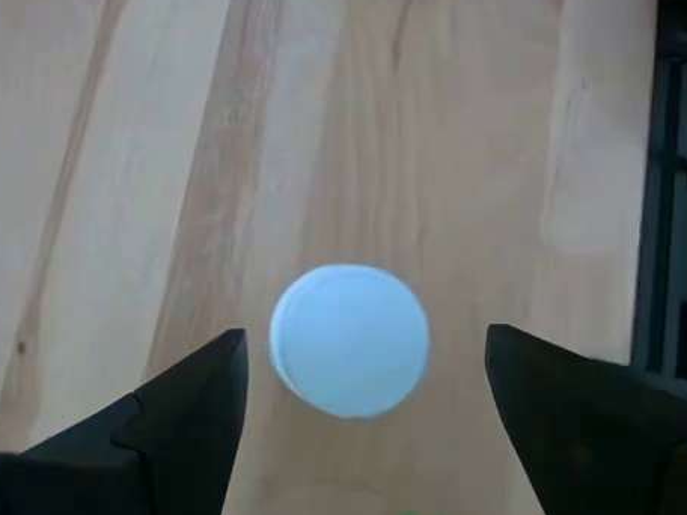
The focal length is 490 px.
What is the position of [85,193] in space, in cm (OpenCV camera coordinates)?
(-9.6, -2.4, 17.5)

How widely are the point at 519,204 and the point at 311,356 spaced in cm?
13.0

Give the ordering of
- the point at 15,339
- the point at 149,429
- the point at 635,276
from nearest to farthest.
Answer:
the point at 149,429 < the point at 15,339 < the point at 635,276

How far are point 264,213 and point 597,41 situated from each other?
0.556 ft

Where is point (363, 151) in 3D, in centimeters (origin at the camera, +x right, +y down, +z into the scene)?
(0.8, -4.3, 19.6)

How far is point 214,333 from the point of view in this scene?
6.91 inches

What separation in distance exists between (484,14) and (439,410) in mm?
169

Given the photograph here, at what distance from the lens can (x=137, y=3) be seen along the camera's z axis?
190 millimetres

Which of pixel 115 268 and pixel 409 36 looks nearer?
pixel 115 268

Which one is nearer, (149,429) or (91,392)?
(149,429)

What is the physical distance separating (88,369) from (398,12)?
0.19m

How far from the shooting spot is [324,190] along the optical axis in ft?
0.63

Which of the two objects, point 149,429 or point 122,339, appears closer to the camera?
point 149,429

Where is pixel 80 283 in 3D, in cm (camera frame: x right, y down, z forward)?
(-9.5, 1.0, 17.0)

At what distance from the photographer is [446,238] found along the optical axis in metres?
0.20

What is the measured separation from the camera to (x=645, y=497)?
63 millimetres

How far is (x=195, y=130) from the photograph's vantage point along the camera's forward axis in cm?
18.6

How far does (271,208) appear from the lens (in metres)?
0.19

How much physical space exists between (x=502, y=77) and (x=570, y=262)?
3.29 inches

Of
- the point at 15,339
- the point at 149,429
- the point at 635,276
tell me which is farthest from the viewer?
the point at 635,276

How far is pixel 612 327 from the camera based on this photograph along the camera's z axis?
0.20 meters

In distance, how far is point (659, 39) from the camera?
227 millimetres

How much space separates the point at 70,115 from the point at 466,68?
161 millimetres
